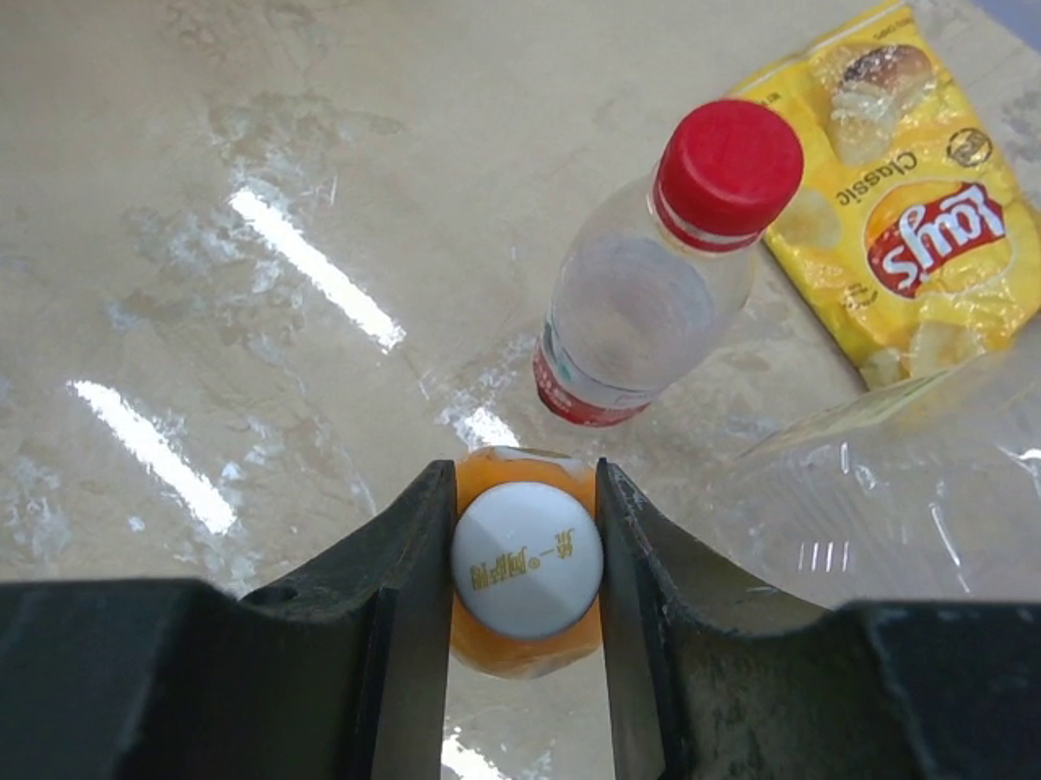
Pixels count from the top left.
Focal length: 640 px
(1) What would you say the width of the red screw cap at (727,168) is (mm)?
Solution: 30 millimetres
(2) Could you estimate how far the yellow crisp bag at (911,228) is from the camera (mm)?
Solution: 376 millimetres
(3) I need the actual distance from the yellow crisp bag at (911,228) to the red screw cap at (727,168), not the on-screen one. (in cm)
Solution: 29.8 centimetres
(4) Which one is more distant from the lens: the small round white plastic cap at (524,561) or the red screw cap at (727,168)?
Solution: The red screw cap
